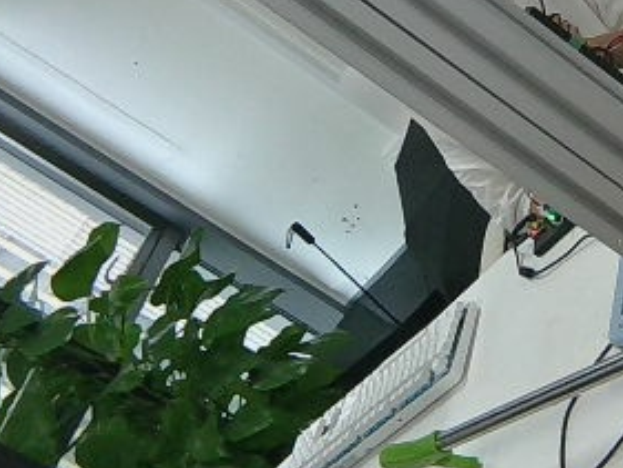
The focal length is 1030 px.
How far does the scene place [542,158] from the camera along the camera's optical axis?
458mm

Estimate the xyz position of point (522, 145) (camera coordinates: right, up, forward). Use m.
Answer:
(0.095, 0.040, 0.460)

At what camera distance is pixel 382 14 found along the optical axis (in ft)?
1.430

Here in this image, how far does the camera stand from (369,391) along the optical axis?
147.2 centimetres

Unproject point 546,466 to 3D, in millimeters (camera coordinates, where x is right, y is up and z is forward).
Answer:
(222, -220, 985)

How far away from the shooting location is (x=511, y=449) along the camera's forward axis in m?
1.064

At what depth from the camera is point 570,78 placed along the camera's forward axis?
1.430ft

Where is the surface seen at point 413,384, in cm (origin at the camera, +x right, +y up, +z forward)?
(13.0, -19.0, 133.1)

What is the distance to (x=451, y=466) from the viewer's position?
1.078 meters

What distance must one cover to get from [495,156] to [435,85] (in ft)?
0.145

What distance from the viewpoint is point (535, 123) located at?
0.448 metres

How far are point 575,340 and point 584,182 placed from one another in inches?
24.75

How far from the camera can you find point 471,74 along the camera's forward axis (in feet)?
1.447

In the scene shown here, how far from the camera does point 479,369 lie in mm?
1245
